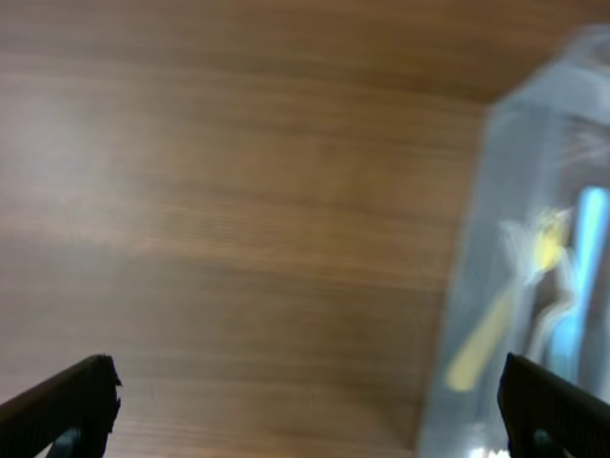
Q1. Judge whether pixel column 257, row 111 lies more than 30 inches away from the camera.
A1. no

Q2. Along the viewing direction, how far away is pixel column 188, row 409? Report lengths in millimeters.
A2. 296 millimeters

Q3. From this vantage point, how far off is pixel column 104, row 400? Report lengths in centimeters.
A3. 9.1 centimeters

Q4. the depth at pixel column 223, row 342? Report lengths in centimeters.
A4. 30.0 centimeters

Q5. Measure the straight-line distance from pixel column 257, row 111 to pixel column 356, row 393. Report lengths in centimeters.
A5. 22.4 centimeters

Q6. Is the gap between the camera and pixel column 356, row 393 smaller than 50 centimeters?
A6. yes

